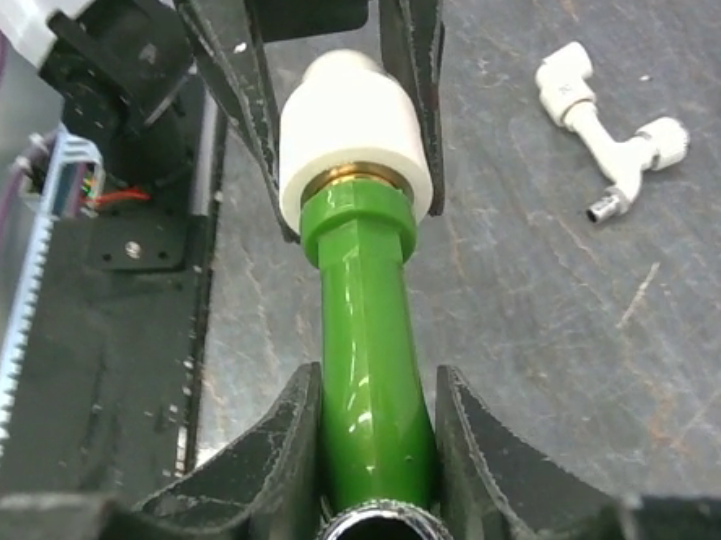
I'd like the distance from the camera to the surface at column 57, row 234. Give it in cm.
Answer: It's roughly 48.7 cm from the lens.
Depth estimate for the surface at column 533, row 203, please. Give it in cm.
Answer: Roughly 49.8 cm.
For this image, is the surface at column 473, row 289 less than 20 cm away from the camera? True or false?
Answer: false
